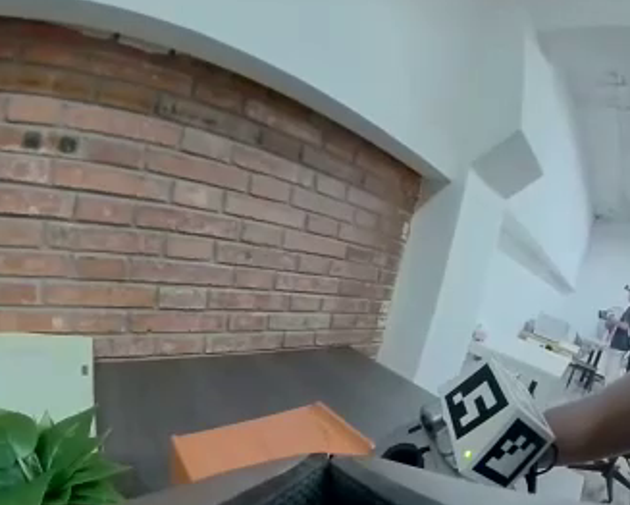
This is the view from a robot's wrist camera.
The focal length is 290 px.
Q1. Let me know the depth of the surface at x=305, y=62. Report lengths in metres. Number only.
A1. 0.628

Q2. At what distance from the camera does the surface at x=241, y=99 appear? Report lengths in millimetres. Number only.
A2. 697

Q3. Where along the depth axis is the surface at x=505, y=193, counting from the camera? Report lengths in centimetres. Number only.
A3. 121.5

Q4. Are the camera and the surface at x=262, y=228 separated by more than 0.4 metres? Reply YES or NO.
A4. YES

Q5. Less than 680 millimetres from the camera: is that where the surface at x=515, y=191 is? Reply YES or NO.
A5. NO

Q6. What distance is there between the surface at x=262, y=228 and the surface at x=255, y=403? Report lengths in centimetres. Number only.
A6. 44.8

